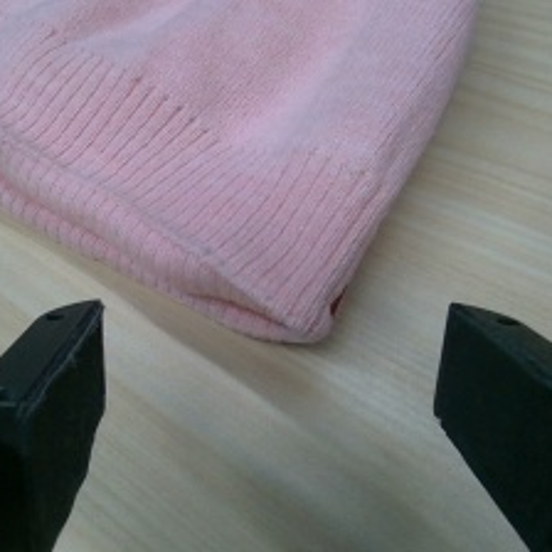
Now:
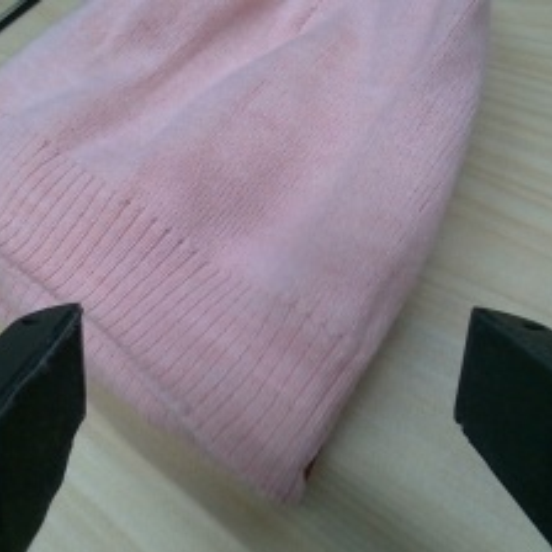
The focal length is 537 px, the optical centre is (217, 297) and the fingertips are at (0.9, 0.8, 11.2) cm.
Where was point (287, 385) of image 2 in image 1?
[309, 224]
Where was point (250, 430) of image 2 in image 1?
[273, 265]
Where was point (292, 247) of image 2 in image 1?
[306, 110]
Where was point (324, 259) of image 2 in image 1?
[342, 108]
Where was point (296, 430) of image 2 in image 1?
[322, 262]
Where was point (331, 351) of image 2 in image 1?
[354, 187]
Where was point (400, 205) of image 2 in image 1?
[416, 56]
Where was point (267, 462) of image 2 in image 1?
[293, 290]
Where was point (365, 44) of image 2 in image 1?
out of view
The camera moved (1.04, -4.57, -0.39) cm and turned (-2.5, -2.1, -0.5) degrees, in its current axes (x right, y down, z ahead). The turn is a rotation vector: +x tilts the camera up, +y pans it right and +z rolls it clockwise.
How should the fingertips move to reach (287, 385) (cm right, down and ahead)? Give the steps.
Match in image 1: (309, 224)
Lens distortion: small
Corrected for the turn = (309, 224) rotated by (2.5, 2.1, 0.5) degrees = (331, 200)
Shift in y = 200 - 385 = -185 px
Pixels from centre = 200 - 297 = -97 px
Depth = (focal length × move down - pixels from centre × move ahead) / shift = (537 × (-4.57) - (-97) × (-0.39)) / (-185) = (-2454.09 - 37.83) / (-185) = -2491.92 / (-185) = 13.5 cm
Right of the camera = (x - centre x) × depth / focal length = (287 - 217) × 13.5 / 537 = 1.8 cm
Down from the camera = (y - centre y) × depth / focal length = (385 - 297) × 13.5 / 537 = 2.2 cm
From the fingertips = (right, down, depth) - fingertips = (1.8, 2.2, 13.5) - (0.9, 0.8, 11.2) = (0.9, 1.4, 2.3) cm
Would the fingertips close on that exact spot? no
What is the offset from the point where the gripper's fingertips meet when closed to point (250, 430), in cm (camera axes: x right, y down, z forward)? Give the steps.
Match in image 1: (273, 265)
Lens distortion: small
Corrected for the turn = (273, 265) rotated by (2.5, 2.1, 0.5) degrees = (294, 242)
Shift in y = 242 - 430 = -188 px
Pixels from centre = 242 - 297 = -55 px
Depth = (focal length × move down - pixels from centre × move ahead) / shift = (537 × (-4.57) - (-55) × (-0.39)) / (-188) = (-2454.09 - 21.45) / (-188) = -2475.54 / (-188) = 13.2 cm
Right of the camera = (x - centre x) × depth / focal length = (250 - 217) × 13.2 / 537 = 0.8 cm
Down from the camera = (y - centre y) × depth / focal length = (430 - 297) × 13.2 / 537 = 3.3 cm
From the fingertips = (right, down, depth) - fingertips = (0.8, 3.3, 13.2) - (0.9, 0.8, 11.2) = (-0.1, 2.5, 2.0) cm
Would the fingertips close on that exact spot? no
